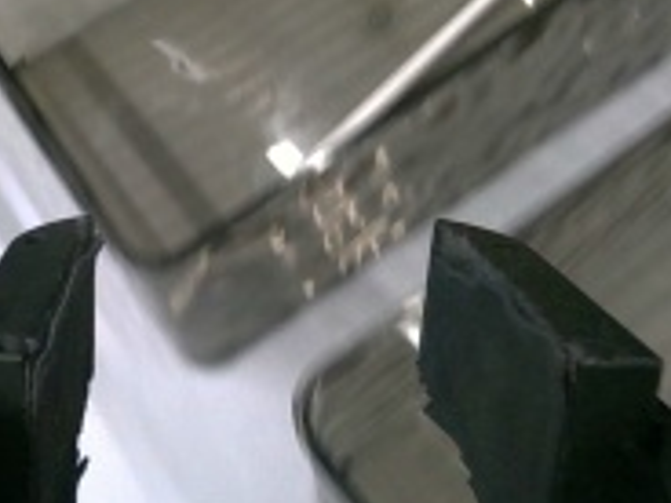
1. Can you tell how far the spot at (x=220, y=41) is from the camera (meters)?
0.295 m
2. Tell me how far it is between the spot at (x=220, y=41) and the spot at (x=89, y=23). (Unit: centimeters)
5.6 cm
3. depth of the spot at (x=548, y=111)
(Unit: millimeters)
251 mm
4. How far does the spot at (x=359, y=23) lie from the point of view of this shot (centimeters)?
29.7 cm
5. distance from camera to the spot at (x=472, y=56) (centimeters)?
19.3 cm
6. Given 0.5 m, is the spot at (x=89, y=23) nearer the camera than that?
yes
